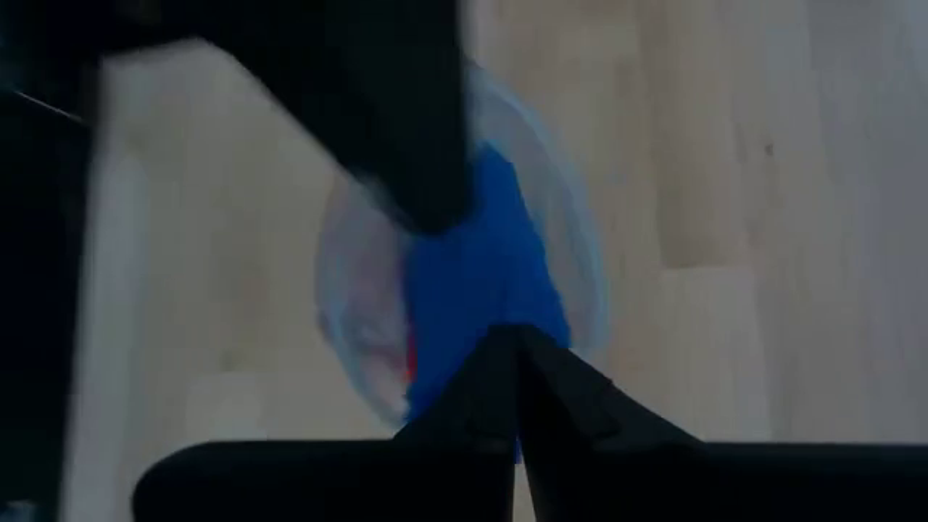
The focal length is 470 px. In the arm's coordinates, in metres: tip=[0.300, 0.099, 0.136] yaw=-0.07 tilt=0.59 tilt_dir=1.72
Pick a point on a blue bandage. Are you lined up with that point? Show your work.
Blue bandage: pixel (486, 276)
Where the gripper would land: (527, 355)
Offset right in the picture ≈ -0.006 m
Offset up in the picture ≈ 0.016 m
Picture right, in the arm's axes = (cos(yaw), sin(yaw)) = (cos(-0.07), sin(-0.07)) = (0.998, -0.070)
Picture up, in the arm's axes = (-sin(yaw), cos(yaw)) = (0.070, 0.998)
Move = offset right * picture right + offset up * picture up = -0.006 * (0.998, -0.070) + 0.016 * (0.070, 0.998) = (-0.005, 0.016) m
Goal = tip + move = (0.300, 0.099) + (-0.005, 0.016) = (0.295, 0.115) m
Length of the move = sqrt((-0.005)^2 + 0.016^2) = 0.017 m
Lined up (within 0.02 m)? 0.017 < 0.02, so yes
